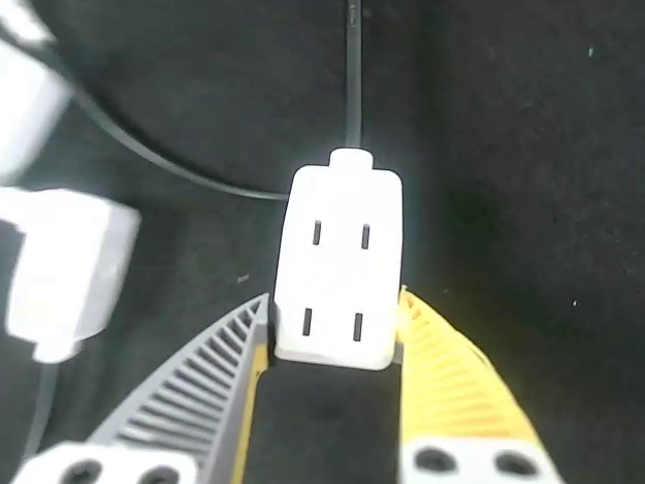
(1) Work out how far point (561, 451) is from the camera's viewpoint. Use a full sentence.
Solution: Relative to the camera, point (561, 451) sits at a depth of 169 mm.
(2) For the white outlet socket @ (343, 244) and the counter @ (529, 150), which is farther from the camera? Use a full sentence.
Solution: Of the white outlet socket @ (343, 244) and the counter @ (529, 150), the more remote from the camera is the counter.
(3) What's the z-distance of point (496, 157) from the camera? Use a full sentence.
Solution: Point (496, 157) lies at roughly 174 mm from the camera.
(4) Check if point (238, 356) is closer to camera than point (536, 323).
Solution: Yes
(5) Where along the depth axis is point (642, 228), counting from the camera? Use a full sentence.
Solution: Point (642, 228) sits 172 mm from the camera.
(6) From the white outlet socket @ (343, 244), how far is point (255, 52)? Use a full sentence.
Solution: Going straight from the white outlet socket @ (343, 244) to point (255, 52) covers 93 mm.
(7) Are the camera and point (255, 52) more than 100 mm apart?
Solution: Yes
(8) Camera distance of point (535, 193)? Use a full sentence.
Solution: By my estimate, point (535, 193) is 173 mm from the camera.
